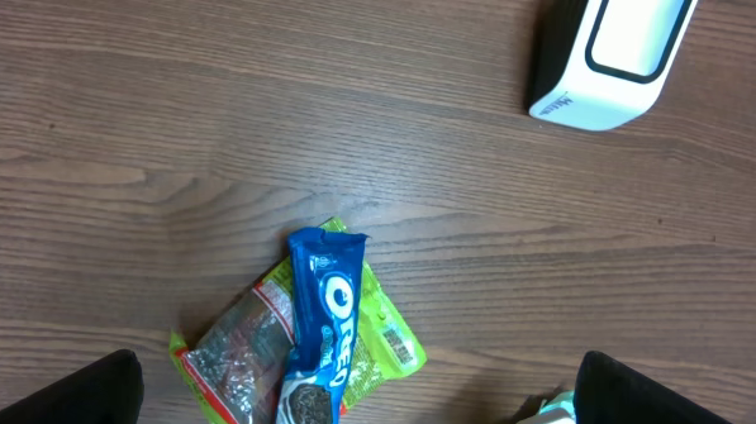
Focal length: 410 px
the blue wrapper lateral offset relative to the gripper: 1.8 cm to the left.
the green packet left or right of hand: Left.
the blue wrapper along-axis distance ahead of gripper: 18.0 cm.
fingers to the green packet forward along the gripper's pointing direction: 14.7 cm.
